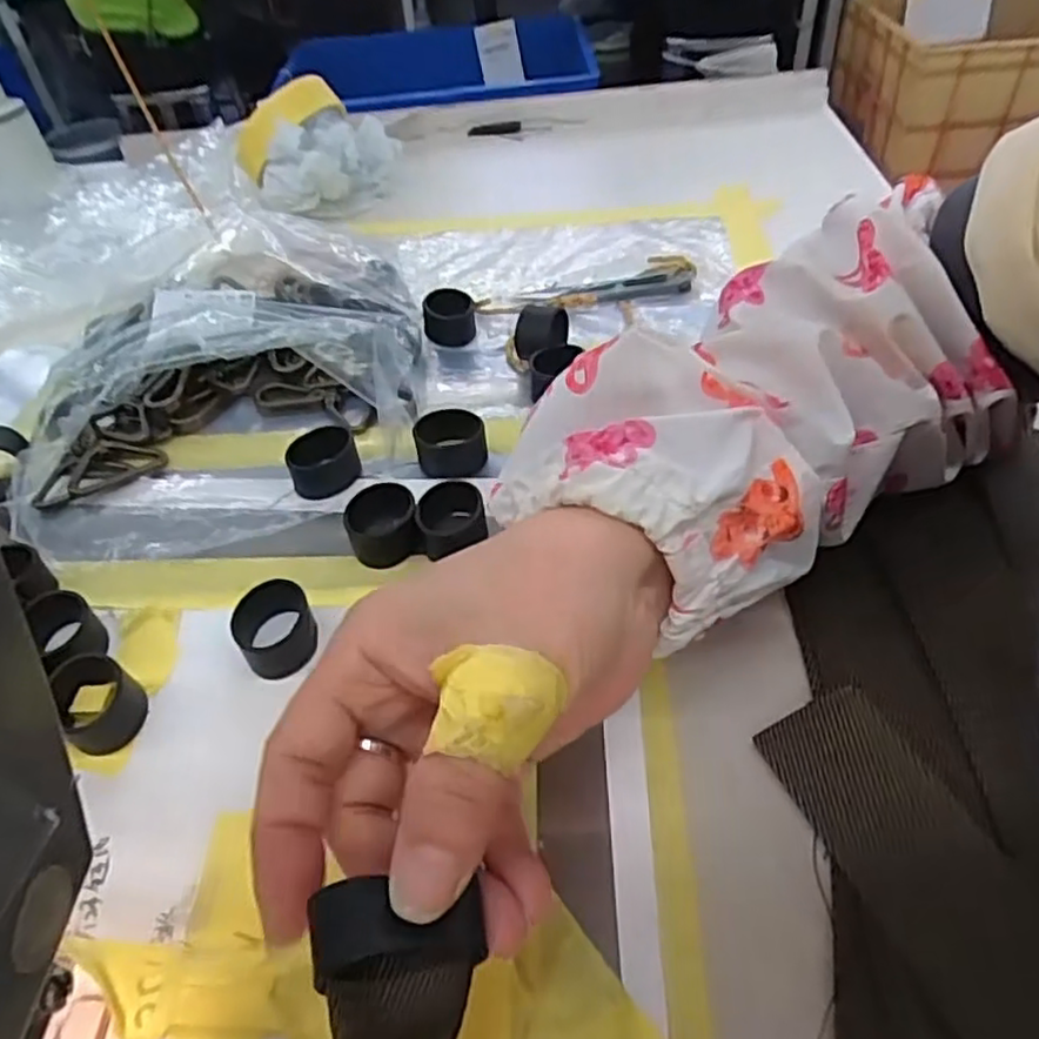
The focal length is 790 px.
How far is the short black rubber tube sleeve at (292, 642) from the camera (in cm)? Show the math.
Edges: (273, 579), (273, 680)
Actual span ≈ 3.6 cm
Apparent span = 680 − 579 = 101 px
Distance = focal length × actual span / apparent span = 790 × 3.6 / 101 = 28.2 cm
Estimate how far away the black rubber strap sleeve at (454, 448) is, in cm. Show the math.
Edges: (414, 442), (487, 442)
Actual span ≈ 3.2 cm
Apparent span = 487 − 414 = 73 px
Distance = focal length × actual span / apparent span = 790 × 3.2 / 73 = 34.6 cm
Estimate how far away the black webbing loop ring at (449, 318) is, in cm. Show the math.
Edges: (449, 288), (449, 348)
Actual span ≈ 3.2 cm
Apparent span = 348 − 288 = 60 px
Distance = focal length × actual span / apparent span = 790 × 3.2 / 60 = 42.1 cm
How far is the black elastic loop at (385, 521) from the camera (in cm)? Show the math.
Edges: (381, 483), (381, 569)
Actual span ≈ 3.4 cm
Apparent span = 569 − 483 = 86 px
Distance = focal length × actual span / apparent span = 790 × 3.4 / 86 = 31.2 cm
